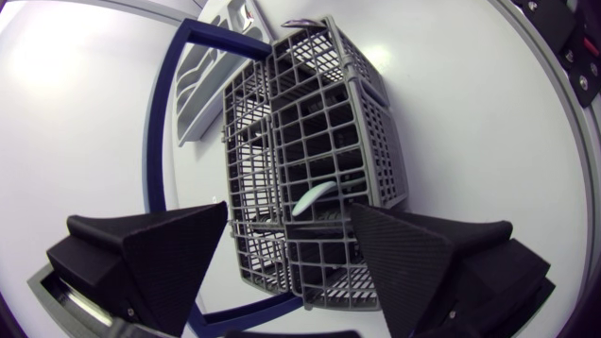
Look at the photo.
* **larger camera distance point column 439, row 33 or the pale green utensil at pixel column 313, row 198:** Point column 439, row 33.
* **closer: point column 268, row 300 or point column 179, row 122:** Point column 268, row 300.
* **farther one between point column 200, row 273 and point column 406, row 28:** Point column 406, row 28.
